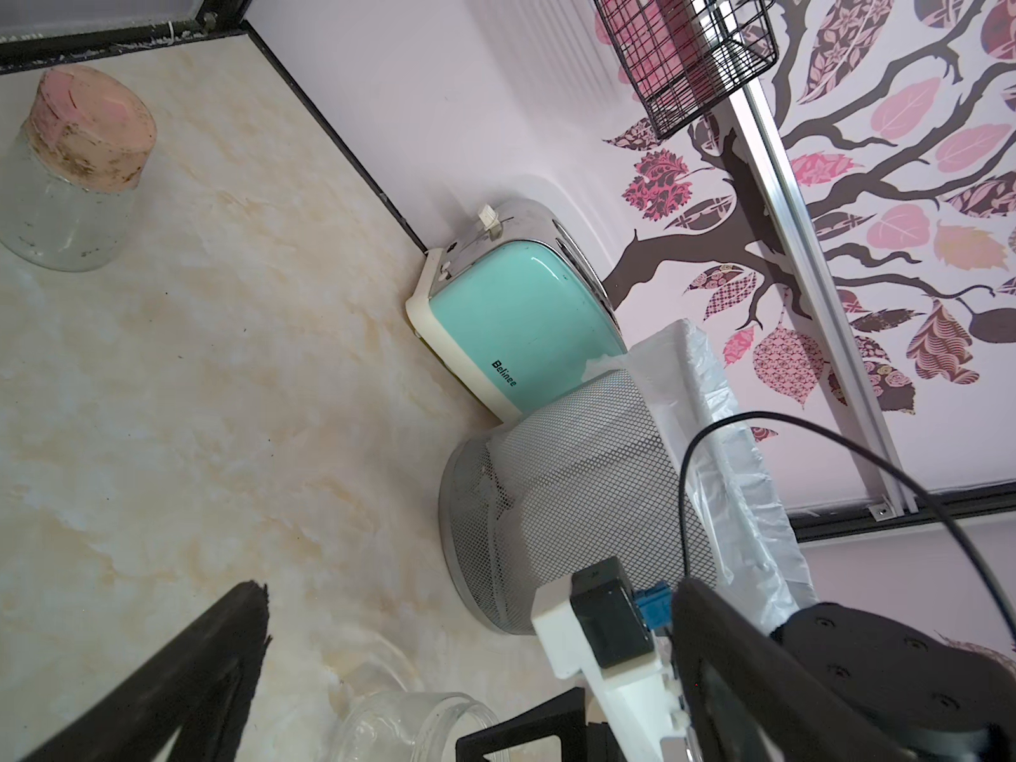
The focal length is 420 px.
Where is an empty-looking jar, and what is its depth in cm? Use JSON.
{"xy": [64, 186], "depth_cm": 22.9}
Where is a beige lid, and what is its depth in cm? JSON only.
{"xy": [89, 125], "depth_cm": 21.1}
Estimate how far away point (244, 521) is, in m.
0.304
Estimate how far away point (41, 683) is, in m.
0.209
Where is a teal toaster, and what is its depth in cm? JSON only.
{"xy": [508, 308], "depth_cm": 48.0}
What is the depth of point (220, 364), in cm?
32.9
